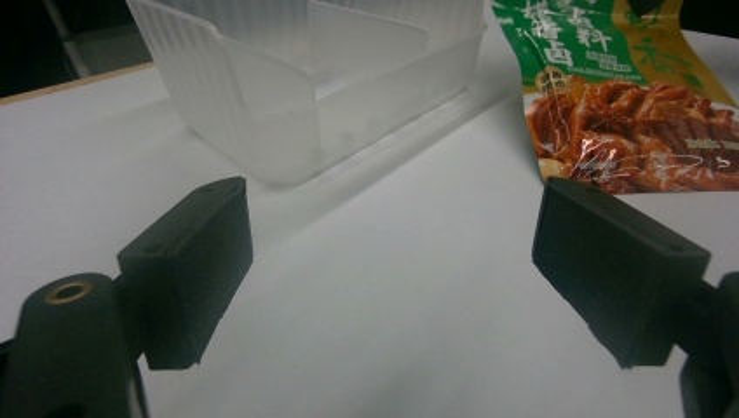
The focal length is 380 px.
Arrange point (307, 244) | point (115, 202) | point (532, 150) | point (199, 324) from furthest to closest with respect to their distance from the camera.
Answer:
point (532, 150) → point (115, 202) → point (307, 244) → point (199, 324)

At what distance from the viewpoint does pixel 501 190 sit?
0.232 m

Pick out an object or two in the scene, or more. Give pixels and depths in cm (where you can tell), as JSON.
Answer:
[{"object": "pouch", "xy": [626, 112], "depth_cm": 26.2}, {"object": "container", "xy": [312, 82]}]

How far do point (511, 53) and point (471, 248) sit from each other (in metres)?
0.319

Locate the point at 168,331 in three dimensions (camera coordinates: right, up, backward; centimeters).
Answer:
(-3.7, -2.3, -6.9)

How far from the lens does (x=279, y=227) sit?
0.204m

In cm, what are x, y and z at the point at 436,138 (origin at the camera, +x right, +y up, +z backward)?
(4.9, 5.2, -27.7)

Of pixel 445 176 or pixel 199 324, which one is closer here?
pixel 199 324

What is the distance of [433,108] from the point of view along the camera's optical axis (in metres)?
0.306

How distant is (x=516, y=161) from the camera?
0.257 meters

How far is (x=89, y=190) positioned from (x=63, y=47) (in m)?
1.499

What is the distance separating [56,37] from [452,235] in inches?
65.52

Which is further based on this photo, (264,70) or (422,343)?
(264,70)

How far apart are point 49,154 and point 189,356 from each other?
0.277 m

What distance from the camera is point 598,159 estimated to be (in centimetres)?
23.9

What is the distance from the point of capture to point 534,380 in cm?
14.3

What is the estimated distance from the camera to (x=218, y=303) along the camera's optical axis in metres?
0.082

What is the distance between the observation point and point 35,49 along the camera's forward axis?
128.2cm
